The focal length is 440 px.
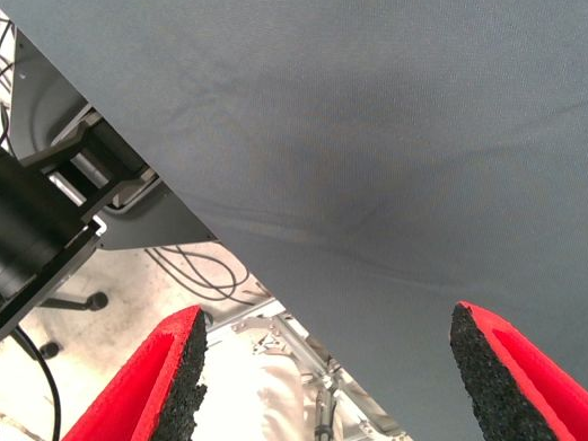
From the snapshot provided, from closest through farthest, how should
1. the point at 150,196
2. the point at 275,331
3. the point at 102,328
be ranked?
the point at 150,196 → the point at 275,331 → the point at 102,328

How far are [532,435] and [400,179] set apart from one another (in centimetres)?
19.0

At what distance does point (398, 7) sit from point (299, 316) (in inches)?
7.88

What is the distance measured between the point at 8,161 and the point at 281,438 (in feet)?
3.439

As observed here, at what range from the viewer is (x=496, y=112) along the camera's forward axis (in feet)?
0.731

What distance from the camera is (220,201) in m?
0.267

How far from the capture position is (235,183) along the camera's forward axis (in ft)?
0.853

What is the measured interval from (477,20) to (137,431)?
218mm

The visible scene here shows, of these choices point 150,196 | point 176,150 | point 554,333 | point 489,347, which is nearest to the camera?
point 489,347

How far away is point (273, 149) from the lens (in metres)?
0.247

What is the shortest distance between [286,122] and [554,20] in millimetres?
137

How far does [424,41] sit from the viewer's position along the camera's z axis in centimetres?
21.1

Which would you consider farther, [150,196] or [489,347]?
[150,196]

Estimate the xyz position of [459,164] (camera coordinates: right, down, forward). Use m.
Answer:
(0.090, -0.031, 0.238)

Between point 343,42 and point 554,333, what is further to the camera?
point 554,333

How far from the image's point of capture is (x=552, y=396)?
7.1 centimetres

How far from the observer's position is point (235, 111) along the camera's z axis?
0.238 meters

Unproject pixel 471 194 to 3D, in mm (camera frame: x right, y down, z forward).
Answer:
(100, -15, 246)

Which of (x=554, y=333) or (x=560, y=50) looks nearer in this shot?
(x=560, y=50)

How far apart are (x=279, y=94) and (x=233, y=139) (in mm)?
38

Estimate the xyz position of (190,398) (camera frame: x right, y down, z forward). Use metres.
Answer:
(-0.020, 0.034, 0.084)

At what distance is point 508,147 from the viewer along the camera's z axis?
0.230 m

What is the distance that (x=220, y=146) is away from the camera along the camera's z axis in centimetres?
25.0
